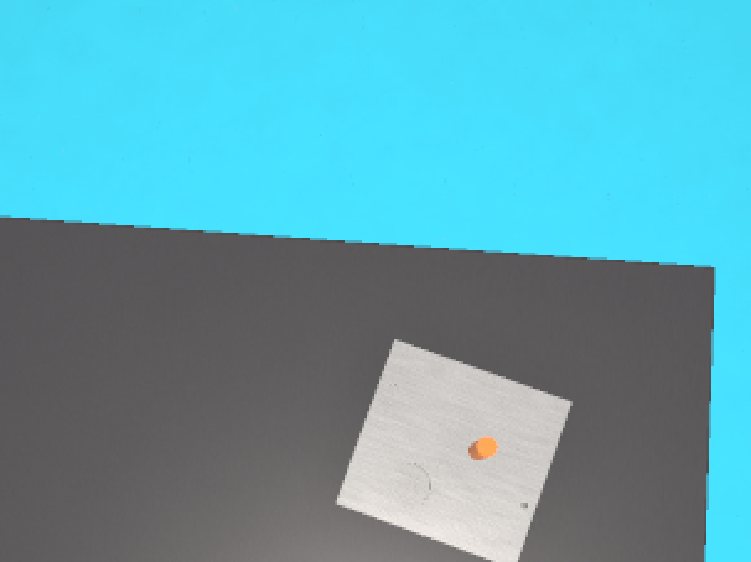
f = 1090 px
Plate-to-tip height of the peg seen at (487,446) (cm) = 5.1
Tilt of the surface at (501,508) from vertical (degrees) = 90
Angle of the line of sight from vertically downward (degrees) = 13
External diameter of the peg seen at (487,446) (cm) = 1.5
